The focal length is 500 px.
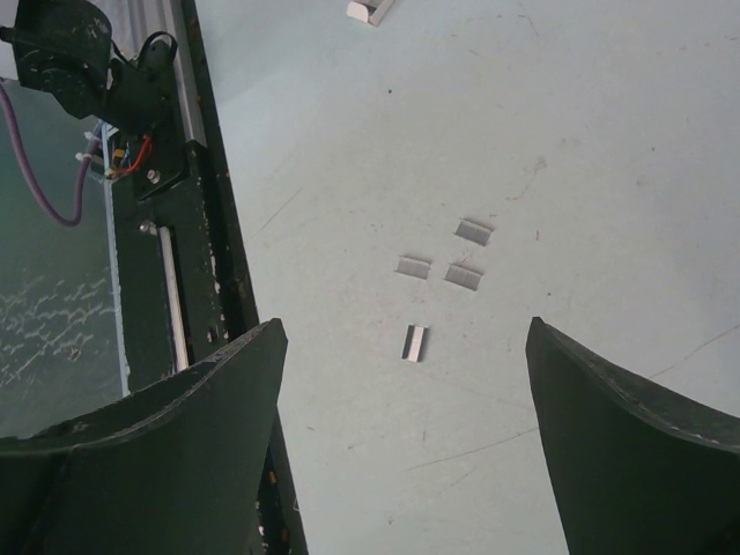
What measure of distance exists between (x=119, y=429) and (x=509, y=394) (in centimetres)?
29.3

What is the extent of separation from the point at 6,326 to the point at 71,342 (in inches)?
4.75

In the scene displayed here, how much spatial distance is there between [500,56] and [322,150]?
6.87 inches

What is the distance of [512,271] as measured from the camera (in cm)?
35.2

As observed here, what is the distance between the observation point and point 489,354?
345 millimetres

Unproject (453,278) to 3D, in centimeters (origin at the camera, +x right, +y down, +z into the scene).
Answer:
(6.3, 0.0, 37.1)

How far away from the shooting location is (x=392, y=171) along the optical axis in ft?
1.377

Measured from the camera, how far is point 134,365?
0.491 meters

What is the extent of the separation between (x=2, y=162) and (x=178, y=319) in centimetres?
42.7

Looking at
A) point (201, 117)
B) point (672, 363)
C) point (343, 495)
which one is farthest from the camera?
point (201, 117)

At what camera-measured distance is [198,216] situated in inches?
20.01

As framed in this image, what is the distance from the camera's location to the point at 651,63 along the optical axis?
0.343 m

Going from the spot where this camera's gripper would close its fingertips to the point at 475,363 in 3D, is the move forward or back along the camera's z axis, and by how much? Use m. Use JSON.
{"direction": "forward", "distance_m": 0.199}

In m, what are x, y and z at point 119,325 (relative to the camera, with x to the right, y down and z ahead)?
(-0.248, 0.048, 0.515)

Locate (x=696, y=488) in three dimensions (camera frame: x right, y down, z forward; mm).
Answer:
(41, 27, 59)

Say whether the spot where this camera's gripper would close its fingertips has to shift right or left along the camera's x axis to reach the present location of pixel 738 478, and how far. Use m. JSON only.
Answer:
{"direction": "right", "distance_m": 0.030}

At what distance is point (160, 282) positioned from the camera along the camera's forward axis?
50.4cm

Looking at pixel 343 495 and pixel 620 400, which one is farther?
pixel 343 495

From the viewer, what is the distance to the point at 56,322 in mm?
561

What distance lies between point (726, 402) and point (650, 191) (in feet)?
0.466

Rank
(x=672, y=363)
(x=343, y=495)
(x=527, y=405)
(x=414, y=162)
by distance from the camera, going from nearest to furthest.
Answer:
(x=672, y=363)
(x=527, y=405)
(x=343, y=495)
(x=414, y=162)

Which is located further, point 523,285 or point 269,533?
point 269,533

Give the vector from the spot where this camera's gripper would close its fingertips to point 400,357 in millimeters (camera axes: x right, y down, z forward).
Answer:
(13, 43, 226)

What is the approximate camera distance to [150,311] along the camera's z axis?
500 mm

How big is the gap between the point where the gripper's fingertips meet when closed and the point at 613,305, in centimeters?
22.4

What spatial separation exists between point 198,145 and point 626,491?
54.1 centimetres

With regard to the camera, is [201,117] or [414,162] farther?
[201,117]
